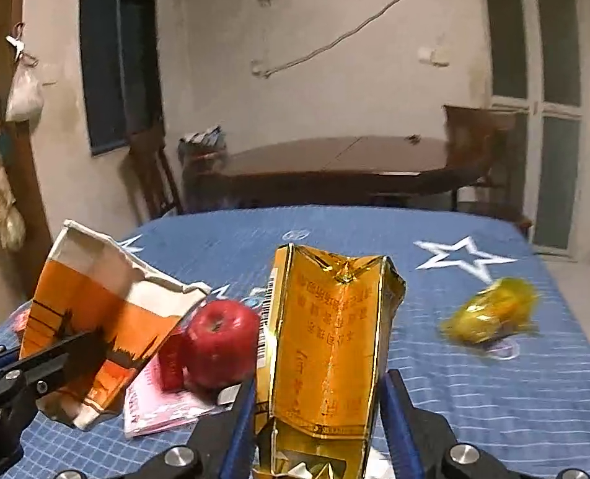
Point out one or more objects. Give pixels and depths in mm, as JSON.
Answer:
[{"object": "pink packet", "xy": [165, 409], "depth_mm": 275}, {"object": "crumpled gold box", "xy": [326, 361], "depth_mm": 122}, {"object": "yellow wrapper", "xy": [494, 311], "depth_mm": 311}, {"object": "red apple", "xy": [220, 341], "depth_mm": 285}]

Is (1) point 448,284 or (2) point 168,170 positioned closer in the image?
(1) point 448,284

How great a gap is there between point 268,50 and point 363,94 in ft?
2.17

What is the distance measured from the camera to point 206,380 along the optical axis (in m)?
0.29

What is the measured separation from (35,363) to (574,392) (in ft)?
1.21

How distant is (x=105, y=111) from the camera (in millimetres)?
1815

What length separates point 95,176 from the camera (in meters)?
1.74

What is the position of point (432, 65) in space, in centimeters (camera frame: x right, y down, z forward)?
(75.8, -102.5, 193.2)

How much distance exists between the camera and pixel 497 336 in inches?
12.76

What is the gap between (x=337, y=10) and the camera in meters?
1.97

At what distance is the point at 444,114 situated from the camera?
2.01 m

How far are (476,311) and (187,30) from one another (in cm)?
264.9

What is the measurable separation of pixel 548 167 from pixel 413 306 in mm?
2171

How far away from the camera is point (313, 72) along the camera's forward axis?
7.066 feet

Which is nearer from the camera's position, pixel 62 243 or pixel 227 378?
pixel 62 243

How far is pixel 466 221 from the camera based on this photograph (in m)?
0.63

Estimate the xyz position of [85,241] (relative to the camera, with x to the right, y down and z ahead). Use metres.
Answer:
(-0.095, -0.002, 0.155)
